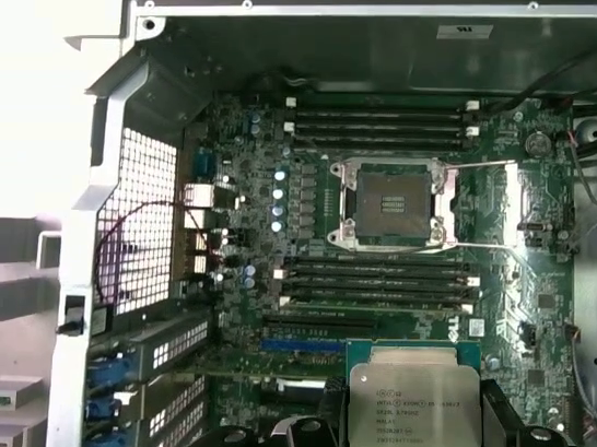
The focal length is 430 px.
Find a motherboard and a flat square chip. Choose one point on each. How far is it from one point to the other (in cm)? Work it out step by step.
Motherboard: at (525, 259), depth ≈ 33.9 cm
Flat square chip: at (414, 407), depth ≈ 13.3 cm
Offset in the image plane ≈ 12.0 cm
Depth offset = 33.9 − 13.3 = 20.6 cm
Straight-line distance = √(offset in the image plane² + depth offset²) = √(12.0² + 20.6²) = 23.8 cm
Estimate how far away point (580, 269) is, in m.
0.349
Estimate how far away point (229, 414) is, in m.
0.342
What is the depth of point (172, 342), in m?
0.277
